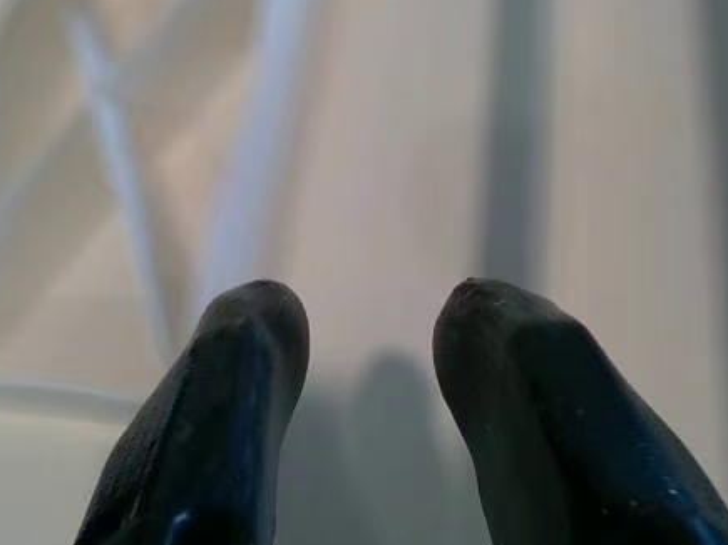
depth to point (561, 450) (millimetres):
65
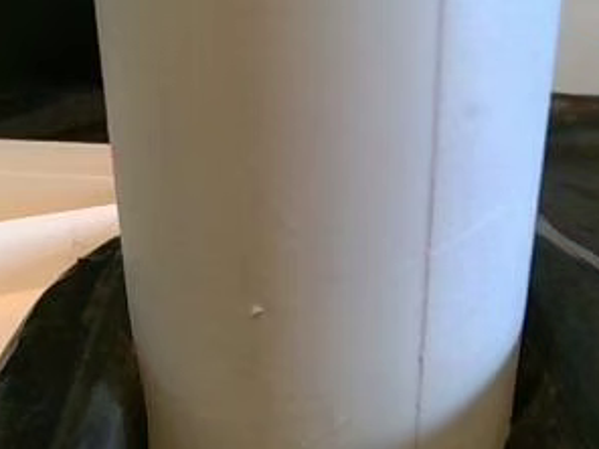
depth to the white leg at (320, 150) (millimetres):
57
